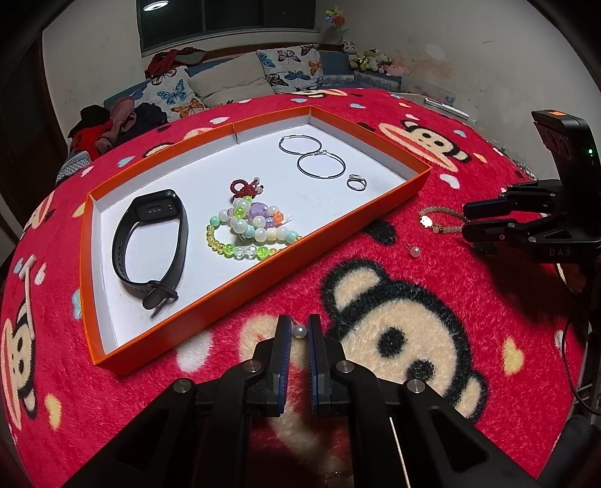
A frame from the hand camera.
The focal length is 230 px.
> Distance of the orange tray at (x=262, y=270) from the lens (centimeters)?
About 13.2 centimeters.
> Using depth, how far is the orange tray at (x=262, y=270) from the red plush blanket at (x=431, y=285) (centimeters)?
It comes to 13.0 centimeters.
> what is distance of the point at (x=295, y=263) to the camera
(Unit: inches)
The camera is 6.0 inches from the point at (x=295, y=263).
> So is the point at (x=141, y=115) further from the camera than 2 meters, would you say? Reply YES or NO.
NO.
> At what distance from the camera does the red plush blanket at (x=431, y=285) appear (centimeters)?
Close to 16.2 centimeters.
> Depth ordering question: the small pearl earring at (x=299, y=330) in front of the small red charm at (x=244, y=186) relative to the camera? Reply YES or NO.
YES.
